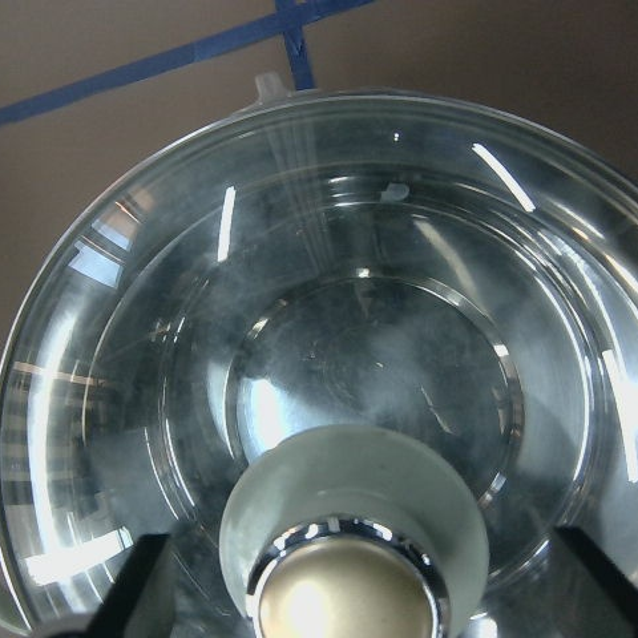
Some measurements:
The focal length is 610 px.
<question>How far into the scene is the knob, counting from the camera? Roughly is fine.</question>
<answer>130 mm</answer>
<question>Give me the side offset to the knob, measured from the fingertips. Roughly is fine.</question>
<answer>Left: 5 mm</answer>
